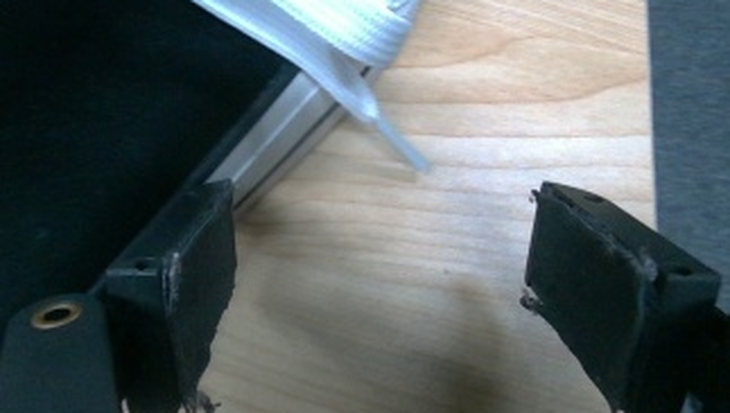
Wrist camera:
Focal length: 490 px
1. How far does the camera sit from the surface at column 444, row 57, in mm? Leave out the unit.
148
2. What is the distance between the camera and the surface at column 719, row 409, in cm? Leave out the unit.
6.8
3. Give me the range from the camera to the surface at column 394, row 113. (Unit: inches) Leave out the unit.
5.5
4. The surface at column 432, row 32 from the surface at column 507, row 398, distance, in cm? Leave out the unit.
10.5
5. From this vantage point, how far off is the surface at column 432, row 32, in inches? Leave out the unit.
6.0
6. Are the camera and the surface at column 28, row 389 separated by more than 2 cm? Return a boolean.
true
